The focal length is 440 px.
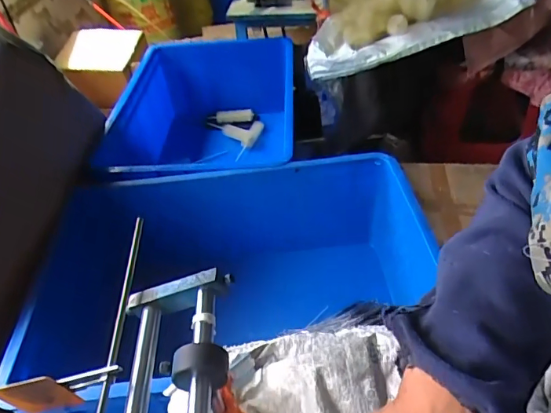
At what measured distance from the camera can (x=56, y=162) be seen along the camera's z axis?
2.553ft

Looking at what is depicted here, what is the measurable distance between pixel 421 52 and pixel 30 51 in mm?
846

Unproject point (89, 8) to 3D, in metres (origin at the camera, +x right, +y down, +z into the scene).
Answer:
(-0.688, -0.731, 1.626)

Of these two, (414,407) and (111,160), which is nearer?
(414,407)

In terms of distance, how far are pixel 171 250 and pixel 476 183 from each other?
802mm

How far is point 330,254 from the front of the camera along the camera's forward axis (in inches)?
38.46

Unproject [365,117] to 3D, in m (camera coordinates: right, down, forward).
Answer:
(0.294, -0.292, 1.442)

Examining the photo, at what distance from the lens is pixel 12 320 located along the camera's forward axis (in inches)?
31.33

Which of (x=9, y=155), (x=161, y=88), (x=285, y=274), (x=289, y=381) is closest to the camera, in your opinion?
(x=289, y=381)

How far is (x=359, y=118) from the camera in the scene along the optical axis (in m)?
1.443

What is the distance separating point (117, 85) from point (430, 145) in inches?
40.26

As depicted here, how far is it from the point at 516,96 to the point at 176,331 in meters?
1.382

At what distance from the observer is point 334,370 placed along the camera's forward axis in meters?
0.414

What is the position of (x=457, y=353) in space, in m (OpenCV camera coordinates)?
(0.112, 0.090, 0.271)

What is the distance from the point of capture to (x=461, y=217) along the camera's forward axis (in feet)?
3.682

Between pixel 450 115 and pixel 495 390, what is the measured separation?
118.7 centimetres

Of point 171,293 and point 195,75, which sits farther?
point 195,75

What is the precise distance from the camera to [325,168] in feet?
2.682

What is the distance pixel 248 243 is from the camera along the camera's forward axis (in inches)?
37.56

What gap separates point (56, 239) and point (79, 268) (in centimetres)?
7.2

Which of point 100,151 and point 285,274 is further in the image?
point 285,274

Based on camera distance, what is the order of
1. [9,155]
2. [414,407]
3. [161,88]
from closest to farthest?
1. [414,407]
2. [9,155]
3. [161,88]

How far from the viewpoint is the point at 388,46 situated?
3.534ft
